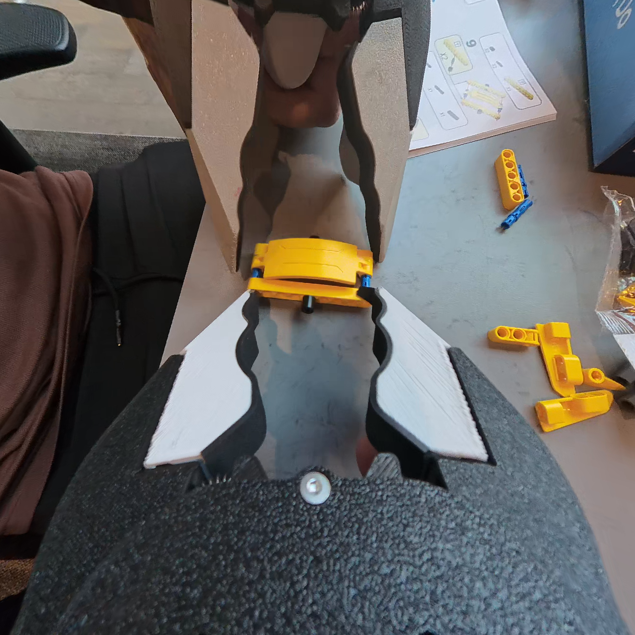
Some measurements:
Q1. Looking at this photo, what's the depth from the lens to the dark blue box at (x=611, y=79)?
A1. 16.8 centimetres

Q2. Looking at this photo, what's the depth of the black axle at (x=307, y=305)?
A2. 14.7 centimetres

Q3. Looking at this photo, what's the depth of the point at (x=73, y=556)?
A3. 4.6 centimetres

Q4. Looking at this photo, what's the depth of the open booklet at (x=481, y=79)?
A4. 19.5 centimetres

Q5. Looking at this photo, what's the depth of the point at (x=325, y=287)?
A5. 14.8 centimetres

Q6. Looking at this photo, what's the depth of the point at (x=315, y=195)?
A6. 17.8 centimetres

